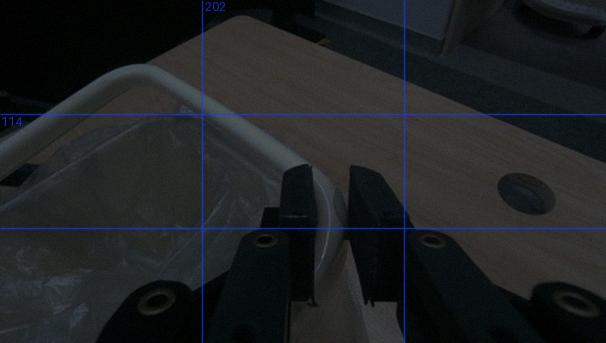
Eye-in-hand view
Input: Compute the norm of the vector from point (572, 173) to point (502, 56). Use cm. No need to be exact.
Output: roughly 135 centimetres
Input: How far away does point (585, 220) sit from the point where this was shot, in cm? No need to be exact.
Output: Point (585, 220) sits about 28 centimetres away.
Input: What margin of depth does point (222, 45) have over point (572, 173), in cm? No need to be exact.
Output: 21 centimetres farther.
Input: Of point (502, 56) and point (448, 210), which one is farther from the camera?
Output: Point (502, 56), I'd say.
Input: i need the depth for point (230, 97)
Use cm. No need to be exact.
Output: I'd estimate 43 centimetres.
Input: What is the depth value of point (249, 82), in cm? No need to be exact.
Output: 45 centimetres or so.
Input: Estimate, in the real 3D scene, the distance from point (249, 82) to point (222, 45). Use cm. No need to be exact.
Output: My estimate is 12 centimetres.
